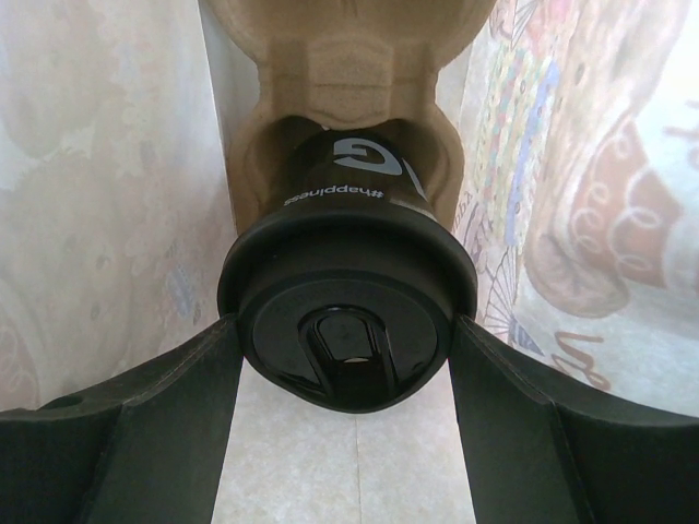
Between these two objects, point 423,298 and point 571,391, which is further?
point 423,298

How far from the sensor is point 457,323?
0.13 metres

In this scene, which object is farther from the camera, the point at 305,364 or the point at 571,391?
the point at 305,364

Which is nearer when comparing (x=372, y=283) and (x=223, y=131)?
(x=372, y=283)

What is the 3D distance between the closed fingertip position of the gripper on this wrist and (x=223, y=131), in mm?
122

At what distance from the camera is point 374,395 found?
151 mm

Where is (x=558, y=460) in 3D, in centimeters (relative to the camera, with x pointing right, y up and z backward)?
(3.4, -3.1, -6.9)

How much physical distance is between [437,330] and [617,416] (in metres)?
0.07

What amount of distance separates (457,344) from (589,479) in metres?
0.07

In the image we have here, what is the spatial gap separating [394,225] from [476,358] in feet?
0.15

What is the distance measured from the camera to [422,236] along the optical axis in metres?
0.13

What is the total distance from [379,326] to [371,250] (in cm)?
2.4

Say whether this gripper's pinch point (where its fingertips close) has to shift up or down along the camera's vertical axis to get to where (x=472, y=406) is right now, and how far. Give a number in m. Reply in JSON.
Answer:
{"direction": "down", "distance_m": 0.019}

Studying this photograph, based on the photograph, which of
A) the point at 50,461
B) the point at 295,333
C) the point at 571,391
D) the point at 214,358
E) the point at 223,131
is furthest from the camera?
the point at 223,131

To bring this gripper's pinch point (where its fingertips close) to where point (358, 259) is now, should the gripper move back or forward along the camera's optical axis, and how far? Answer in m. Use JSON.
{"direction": "back", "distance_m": 0.027}

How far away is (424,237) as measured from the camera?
133mm

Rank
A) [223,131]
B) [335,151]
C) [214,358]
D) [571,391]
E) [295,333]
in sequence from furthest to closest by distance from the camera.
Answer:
[223,131] → [335,151] → [295,333] → [214,358] → [571,391]

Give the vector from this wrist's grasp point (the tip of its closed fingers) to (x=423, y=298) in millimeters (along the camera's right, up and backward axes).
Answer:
(23, 10, 23)

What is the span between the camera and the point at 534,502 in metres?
0.08

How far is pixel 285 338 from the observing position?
138 millimetres

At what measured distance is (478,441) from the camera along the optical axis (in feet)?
0.36

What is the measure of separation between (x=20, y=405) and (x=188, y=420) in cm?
13.5

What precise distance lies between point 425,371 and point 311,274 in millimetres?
53

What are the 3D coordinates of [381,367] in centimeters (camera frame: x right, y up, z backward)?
(1.1, -3.4, -14.7)

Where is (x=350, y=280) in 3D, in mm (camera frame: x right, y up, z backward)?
(0, -4, -122)

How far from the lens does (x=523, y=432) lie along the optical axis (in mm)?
83

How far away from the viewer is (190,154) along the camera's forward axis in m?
0.20
